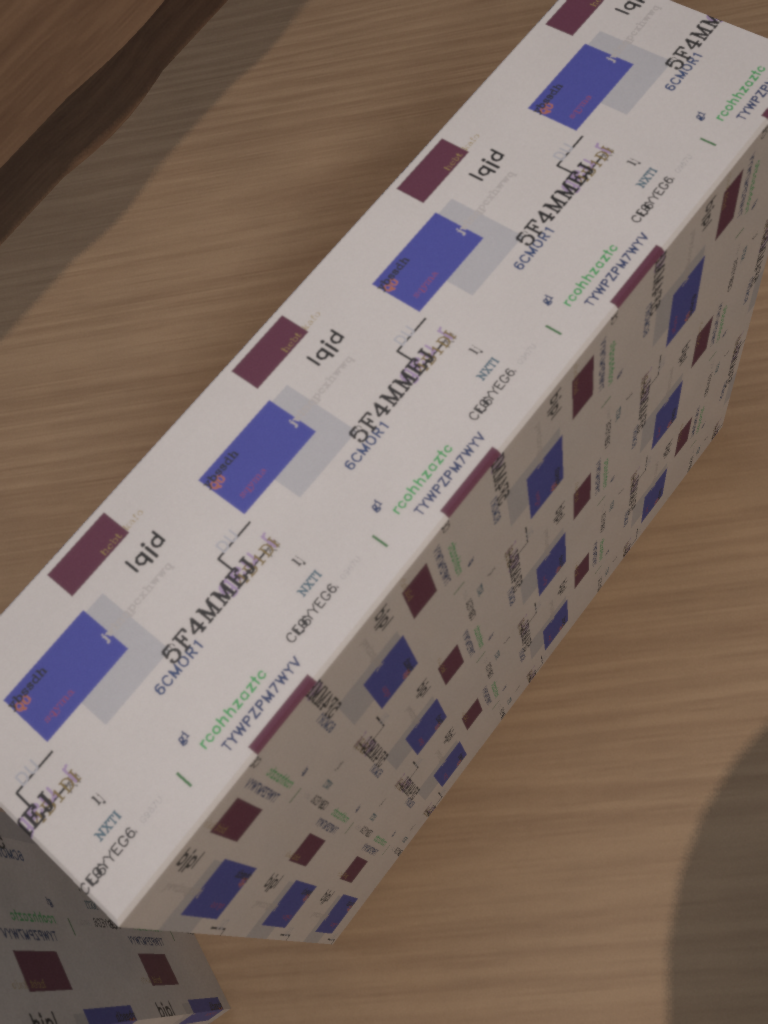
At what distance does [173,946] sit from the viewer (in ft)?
0.97

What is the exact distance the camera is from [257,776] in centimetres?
18.0

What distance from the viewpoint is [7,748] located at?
18.2 cm

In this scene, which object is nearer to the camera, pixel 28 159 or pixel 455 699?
pixel 455 699

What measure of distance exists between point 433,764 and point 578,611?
7.8 centimetres

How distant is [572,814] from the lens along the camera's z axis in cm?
31.6

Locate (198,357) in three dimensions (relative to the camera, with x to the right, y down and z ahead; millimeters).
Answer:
(-74, -61, 409)

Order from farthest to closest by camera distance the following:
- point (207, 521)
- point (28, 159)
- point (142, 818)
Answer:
point (28, 159) > point (207, 521) > point (142, 818)

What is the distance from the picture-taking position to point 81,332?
0.42 meters

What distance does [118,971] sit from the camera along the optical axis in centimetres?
25.1

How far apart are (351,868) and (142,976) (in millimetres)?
59

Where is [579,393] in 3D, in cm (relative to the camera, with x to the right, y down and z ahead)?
(3.9, -2.4, 20.7)

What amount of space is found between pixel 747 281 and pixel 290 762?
0.17 meters

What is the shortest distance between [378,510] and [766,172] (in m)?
0.12

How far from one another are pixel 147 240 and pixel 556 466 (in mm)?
277

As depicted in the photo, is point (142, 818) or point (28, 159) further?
point (28, 159)

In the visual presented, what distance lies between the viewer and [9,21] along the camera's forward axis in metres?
0.24

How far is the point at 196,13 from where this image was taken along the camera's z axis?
33.4 cm

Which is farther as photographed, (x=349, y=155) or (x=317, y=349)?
(x=349, y=155)

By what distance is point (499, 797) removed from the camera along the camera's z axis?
32.2cm

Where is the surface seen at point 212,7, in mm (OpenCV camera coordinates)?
(-56, -166, 338)

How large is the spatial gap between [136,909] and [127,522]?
0.07 m

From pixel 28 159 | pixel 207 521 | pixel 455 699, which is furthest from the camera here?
pixel 28 159
